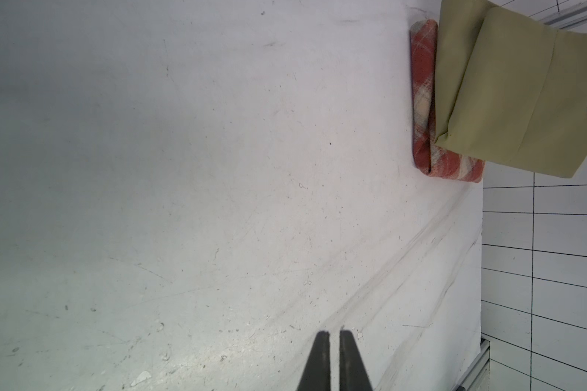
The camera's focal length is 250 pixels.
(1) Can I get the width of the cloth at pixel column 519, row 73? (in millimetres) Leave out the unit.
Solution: 204
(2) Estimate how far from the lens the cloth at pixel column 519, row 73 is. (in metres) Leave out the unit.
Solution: 0.337
